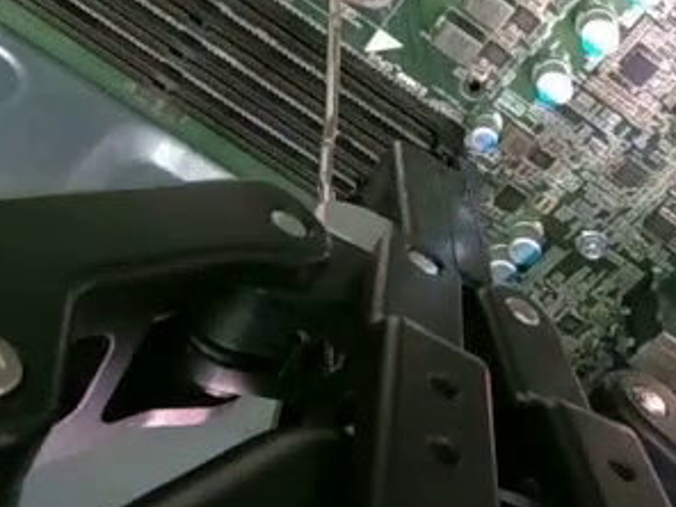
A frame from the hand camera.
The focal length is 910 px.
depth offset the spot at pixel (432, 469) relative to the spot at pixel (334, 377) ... -2.5 centimeters.
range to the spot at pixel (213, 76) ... 22.2 centimeters.
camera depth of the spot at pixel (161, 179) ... 23.0 centimeters.
